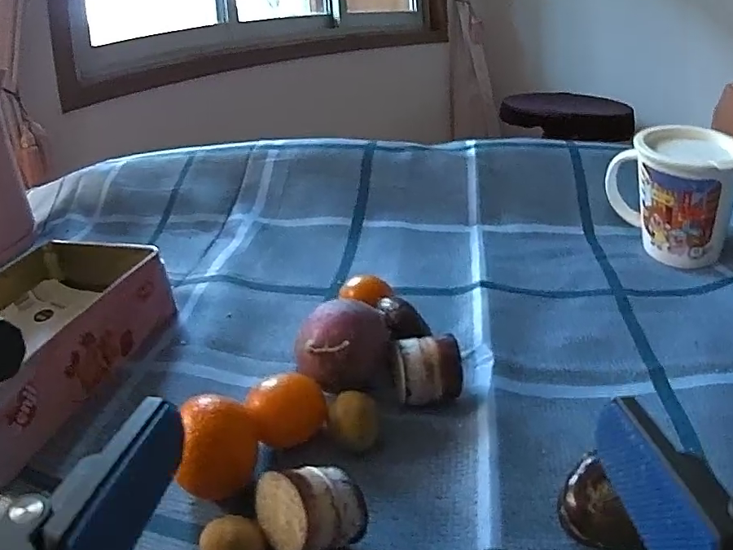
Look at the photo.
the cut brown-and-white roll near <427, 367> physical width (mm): 35
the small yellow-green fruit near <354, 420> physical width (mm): 23
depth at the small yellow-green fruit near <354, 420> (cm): 21.7
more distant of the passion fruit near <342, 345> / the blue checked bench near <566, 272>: blue checked bench
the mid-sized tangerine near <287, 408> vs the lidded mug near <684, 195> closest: mid-sized tangerine
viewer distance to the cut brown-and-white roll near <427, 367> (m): 0.236
